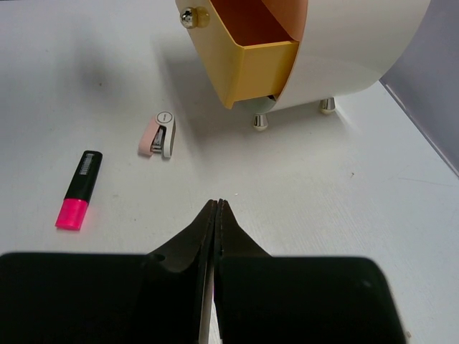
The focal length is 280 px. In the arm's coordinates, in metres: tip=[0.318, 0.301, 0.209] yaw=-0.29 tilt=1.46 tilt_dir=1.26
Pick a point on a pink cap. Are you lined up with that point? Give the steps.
Pink cap: pixel (74, 208)
Going straight down, the gripper lands at: (199, 284)
Gap right in the image ≈ -0.149 m
Gap up in the image ≈ 0.072 m
Image right, in the arm's axes = (cos(yaw), sin(yaw)) = (cos(-0.29), sin(-0.29)) = (0.958, -0.286)
Image up, in the arm's axes = (-sin(yaw), cos(yaw)) = (0.286, 0.958)
Move = gap right × image right + gap up × image up = -0.149 × (0.958, -0.286) + 0.072 × (0.286, 0.958) = (-0.122, 0.112) m
Target = tip + move = (0.318, 0.301) + (-0.122, 0.112) = (0.196, 0.413) m
Distance to move = √((-0.122)² + 0.112²) = 0.166 m
Lined up (within 0.02 m)? 0.166 ≥ 0.02, so no
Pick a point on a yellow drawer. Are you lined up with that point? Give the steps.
Yellow drawer: pixel (246, 50)
Going straight down, the gripper lands at: (199, 284)
Gap right in the image ≈ 0.022 m
Gap up in the image ≈ 0.167 m
Image right, in the arm's axes = (cos(yaw), sin(yaw)) = (cos(-0.29), sin(-0.29)) = (0.958, -0.286)
Image up, in the arm's axes = (-sin(yaw), cos(yaw)) = (0.286, 0.958)
Move = gap right × image right + gap up × image up = 0.022 × (0.958, -0.286) + 0.167 × (0.286, 0.958) = (0.069, 0.154) m
Target = tip + move = (0.318, 0.301) + (0.069, 0.154) = (0.387, 0.455) m
Distance to move = √(0.069² + 0.154²) = 0.169 m
Lined up (within 0.02 m)? 0.169 ≥ 0.02, so no
